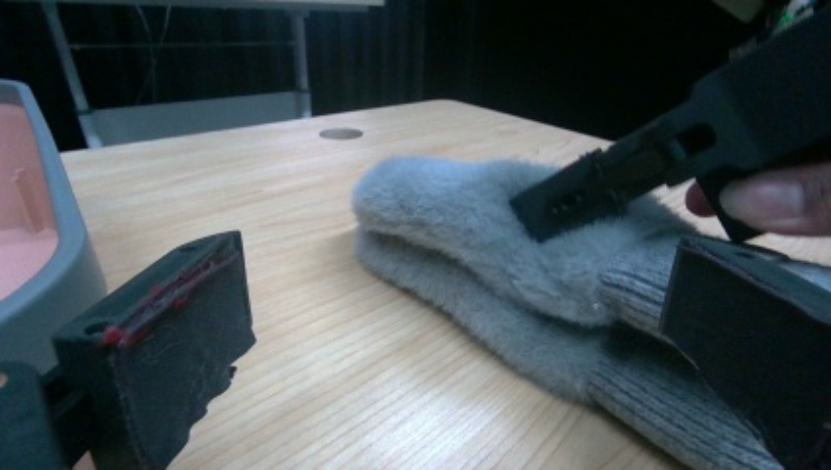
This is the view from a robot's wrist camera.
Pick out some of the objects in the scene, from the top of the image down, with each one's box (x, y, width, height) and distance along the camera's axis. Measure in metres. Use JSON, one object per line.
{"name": "gray plastic bin", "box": [0, 80, 106, 292], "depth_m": 0.077}
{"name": "gray fuzzy sock", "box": [353, 157, 423, 311], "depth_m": 0.164}

